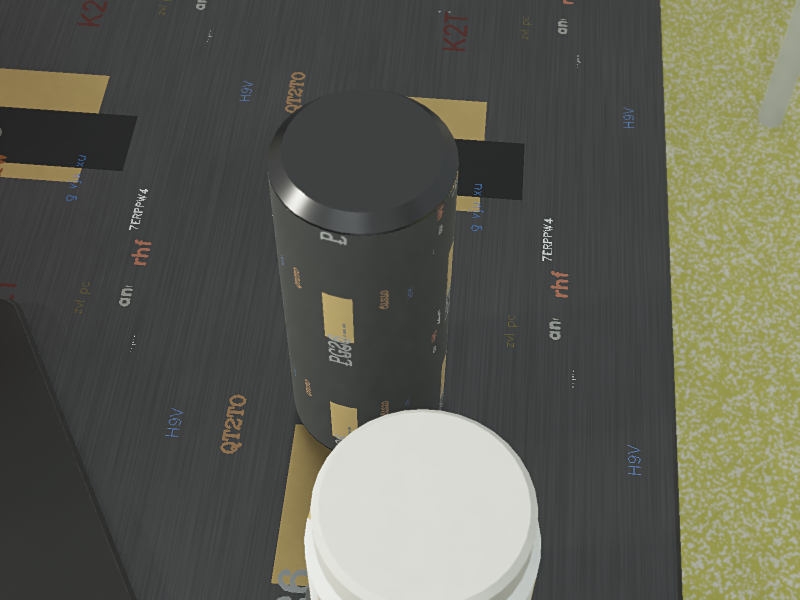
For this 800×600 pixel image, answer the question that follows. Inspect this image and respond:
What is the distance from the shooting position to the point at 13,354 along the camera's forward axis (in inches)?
18.33

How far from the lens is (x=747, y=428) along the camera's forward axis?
1229 mm

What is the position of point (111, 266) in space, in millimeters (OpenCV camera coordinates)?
(-111, -13, 498)

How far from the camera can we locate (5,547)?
0.42 metres

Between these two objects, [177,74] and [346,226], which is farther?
[177,74]

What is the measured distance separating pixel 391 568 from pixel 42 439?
181 mm

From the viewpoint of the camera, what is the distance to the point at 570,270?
1.636ft

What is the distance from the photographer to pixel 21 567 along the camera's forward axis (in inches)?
16.49

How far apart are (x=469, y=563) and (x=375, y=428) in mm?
44

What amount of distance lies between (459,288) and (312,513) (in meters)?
0.19

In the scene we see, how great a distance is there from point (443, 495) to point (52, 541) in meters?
0.16

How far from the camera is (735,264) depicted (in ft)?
4.39

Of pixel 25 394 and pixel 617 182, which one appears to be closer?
pixel 25 394

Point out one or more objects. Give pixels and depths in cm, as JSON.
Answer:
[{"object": "can", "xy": [364, 255], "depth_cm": 35.1}]

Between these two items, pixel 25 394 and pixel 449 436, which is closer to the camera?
pixel 449 436

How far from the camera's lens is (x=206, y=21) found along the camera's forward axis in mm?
576

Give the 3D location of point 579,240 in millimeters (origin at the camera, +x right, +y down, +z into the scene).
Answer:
(70, -23, 507)

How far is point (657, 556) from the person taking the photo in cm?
43.1
